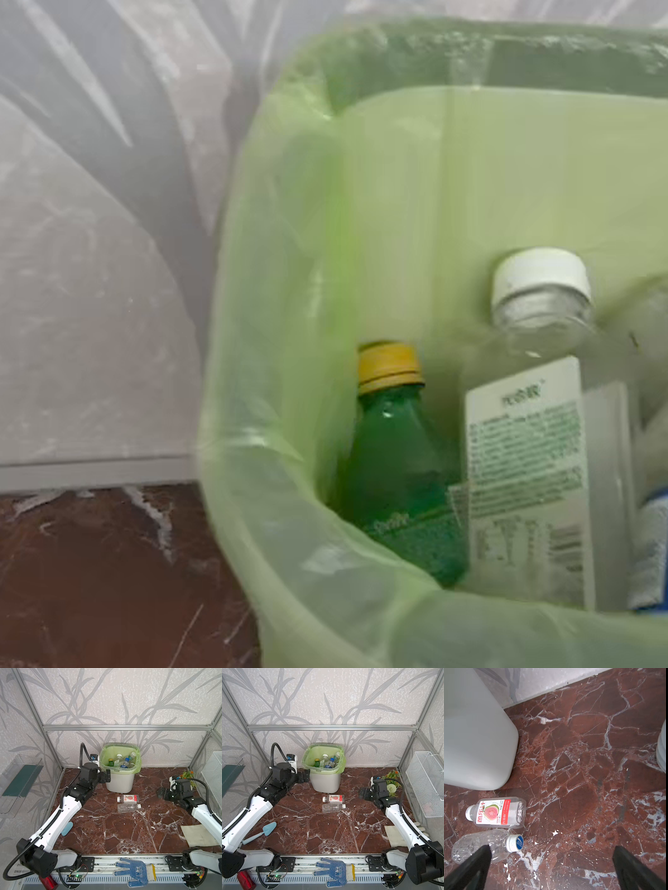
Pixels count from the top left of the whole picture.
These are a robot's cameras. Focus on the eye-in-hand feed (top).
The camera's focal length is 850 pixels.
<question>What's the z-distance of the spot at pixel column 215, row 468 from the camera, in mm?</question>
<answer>168 millimeters, roughly.</answer>
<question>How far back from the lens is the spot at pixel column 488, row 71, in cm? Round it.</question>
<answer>It's 32 centimeters away.</answer>
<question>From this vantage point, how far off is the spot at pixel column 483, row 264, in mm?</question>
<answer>Roughly 371 millimeters.</answer>
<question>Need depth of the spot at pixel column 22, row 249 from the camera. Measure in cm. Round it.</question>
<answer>49 centimeters, roughly.</answer>
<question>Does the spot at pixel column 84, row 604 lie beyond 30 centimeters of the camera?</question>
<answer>yes</answer>
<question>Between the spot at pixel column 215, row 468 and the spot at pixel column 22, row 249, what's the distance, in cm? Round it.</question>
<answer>Best guess: 36 centimeters.</answer>
